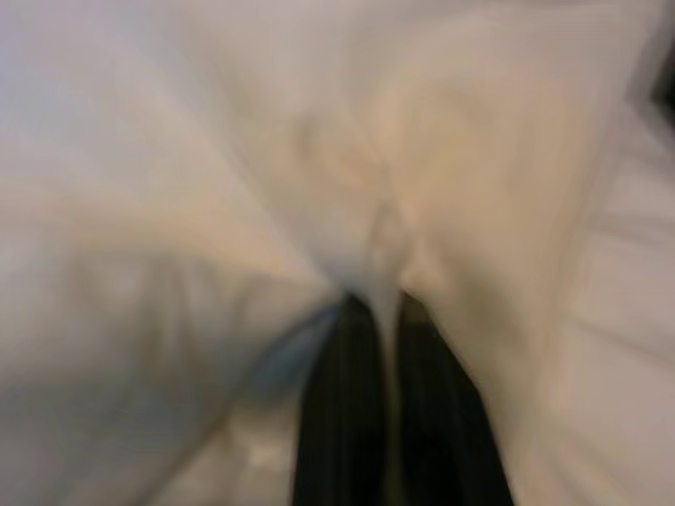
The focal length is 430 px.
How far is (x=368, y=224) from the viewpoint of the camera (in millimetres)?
96

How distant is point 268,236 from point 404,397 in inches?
1.80

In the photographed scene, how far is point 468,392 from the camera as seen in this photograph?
0.07 m

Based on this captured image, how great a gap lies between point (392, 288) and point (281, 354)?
28 millimetres

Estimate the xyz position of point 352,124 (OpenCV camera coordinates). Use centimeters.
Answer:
(0.4, -3.0, 10.2)

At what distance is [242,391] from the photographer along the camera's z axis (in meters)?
0.09

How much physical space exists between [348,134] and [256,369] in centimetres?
5.7

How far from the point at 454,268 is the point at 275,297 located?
41 millimetres

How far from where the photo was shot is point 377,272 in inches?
3.67

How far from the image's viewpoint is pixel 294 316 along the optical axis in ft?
0.31

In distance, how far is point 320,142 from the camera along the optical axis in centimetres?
9.9

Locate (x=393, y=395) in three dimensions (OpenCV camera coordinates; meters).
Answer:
(0.009, 0.025, 0.073)

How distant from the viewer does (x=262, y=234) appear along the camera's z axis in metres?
0.10

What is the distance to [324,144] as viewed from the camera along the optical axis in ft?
0.32

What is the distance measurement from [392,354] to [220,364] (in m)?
0.04

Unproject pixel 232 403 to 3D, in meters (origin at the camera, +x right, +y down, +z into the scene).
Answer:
(-0.022, 0.032, 0.090)

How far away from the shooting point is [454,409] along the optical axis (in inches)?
2.66
